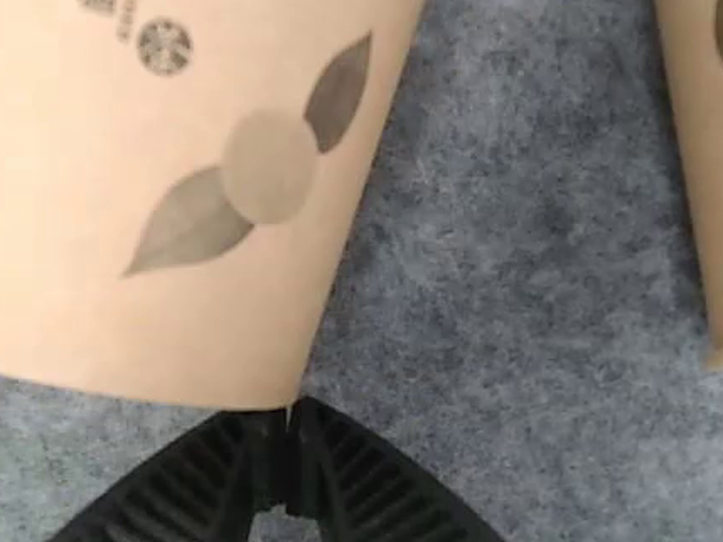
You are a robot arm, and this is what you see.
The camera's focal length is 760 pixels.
Prompt: Which of the spot at pixel (575, 286) or the spot at pixel (388, 10) is the shorter distance from the camera?
Response: the spot at pixel (388, 10)

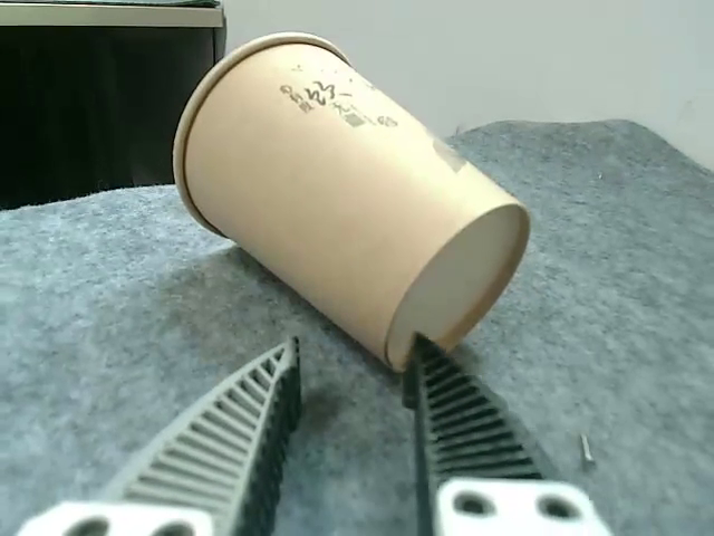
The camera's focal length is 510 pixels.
Prompt: Which of the spot at pixel (253, 459) or the spot at pixel (613, 472) is the shorter distance from the camera?
Response: the spot at pixel (253, 459)

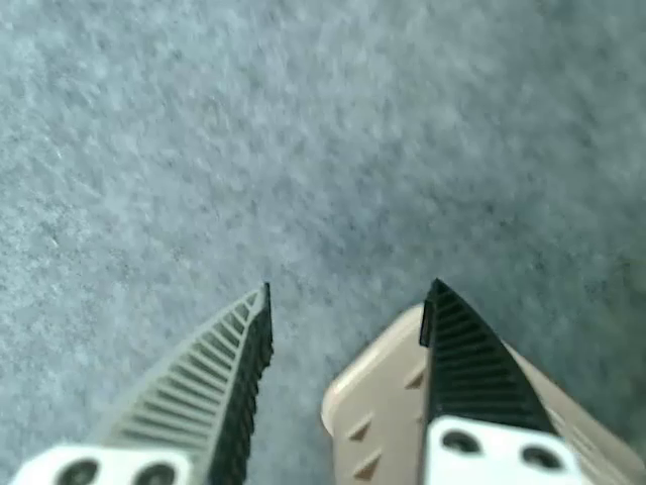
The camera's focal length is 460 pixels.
Prompt: Which of the spot at pixel (168, 414) or the spot at pixel (280, 241) is the shorter distance from the camera?
Response: the spot at pixel (168, 414)

